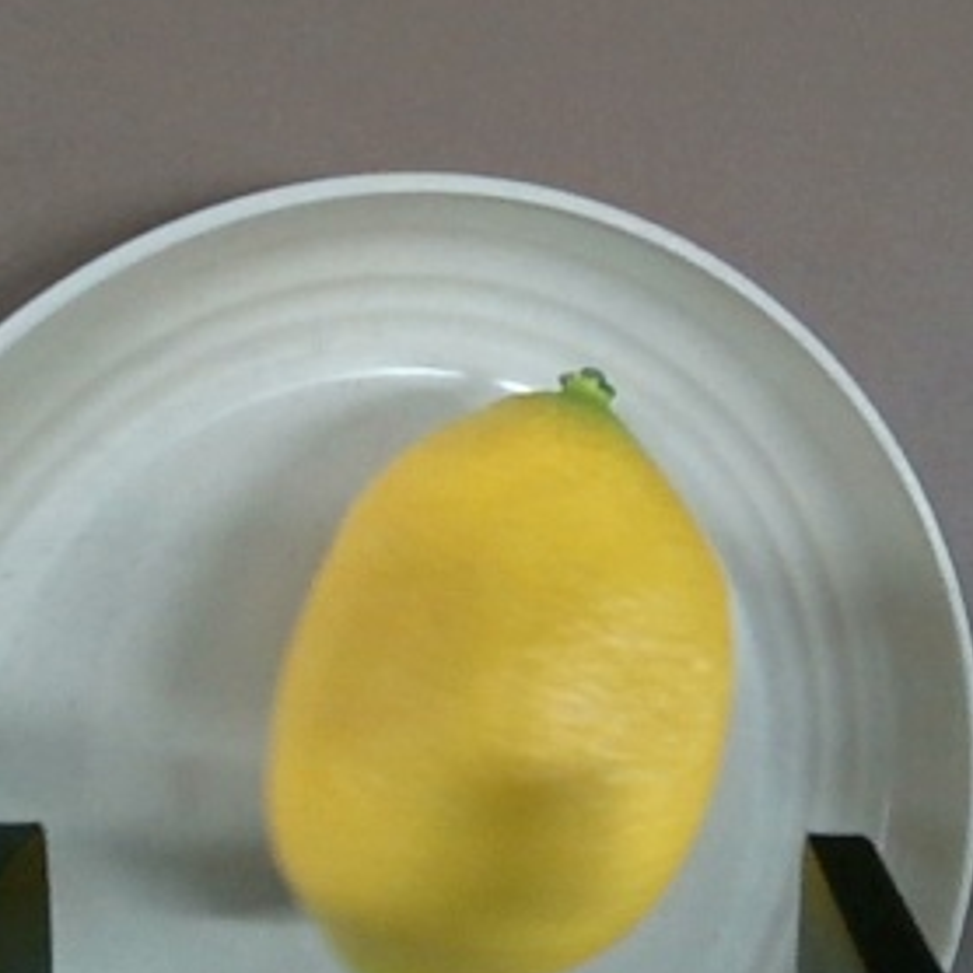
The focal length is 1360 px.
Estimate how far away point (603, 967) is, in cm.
23.2
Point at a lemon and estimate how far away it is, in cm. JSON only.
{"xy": [505, 694], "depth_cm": 15.9}
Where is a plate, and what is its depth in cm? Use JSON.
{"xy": [47, 603], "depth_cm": 20.0}
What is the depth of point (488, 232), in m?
0.209
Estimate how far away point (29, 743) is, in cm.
20.0
